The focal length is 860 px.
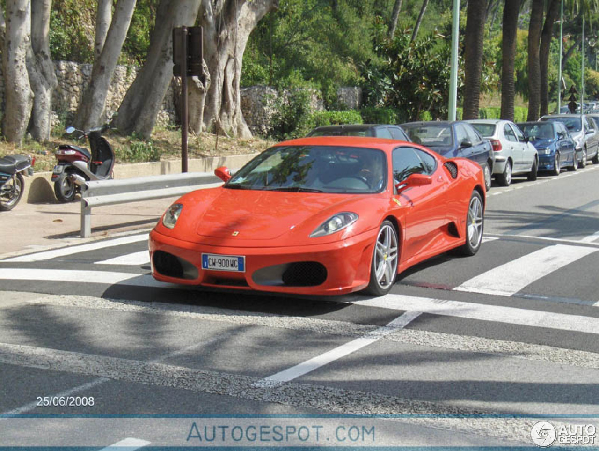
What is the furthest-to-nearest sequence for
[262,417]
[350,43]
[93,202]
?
1. [350,43]
2. [93,202]
3. [262,417]

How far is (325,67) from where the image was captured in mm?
34625

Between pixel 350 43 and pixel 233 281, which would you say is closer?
pixel 233 281

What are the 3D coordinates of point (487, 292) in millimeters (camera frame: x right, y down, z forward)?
(1780, 637, 8141)

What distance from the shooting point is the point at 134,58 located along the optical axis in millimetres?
27438

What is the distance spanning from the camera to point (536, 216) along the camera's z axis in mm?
14688

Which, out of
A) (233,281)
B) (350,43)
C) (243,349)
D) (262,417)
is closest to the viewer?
(262,417)

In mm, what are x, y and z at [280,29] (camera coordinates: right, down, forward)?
(-784, -7892, 34750)

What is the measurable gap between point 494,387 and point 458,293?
2842mm

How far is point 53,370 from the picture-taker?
5480mm

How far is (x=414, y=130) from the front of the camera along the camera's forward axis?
60.0ft

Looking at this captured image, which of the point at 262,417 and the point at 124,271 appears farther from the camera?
the point at 124,271

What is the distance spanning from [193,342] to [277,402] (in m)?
1.46

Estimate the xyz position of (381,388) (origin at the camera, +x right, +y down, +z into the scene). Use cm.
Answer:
(50, 99, 522)

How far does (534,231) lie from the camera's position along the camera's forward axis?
1264cm

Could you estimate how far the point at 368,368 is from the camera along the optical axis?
5633 mm

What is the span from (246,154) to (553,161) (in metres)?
8.91

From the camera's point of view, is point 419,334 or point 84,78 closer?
point 419,334

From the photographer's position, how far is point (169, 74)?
20.8m

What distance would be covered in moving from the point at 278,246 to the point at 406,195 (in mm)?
1875

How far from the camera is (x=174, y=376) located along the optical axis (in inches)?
212

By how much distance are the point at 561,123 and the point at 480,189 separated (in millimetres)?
17076

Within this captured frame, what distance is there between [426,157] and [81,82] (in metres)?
15.1
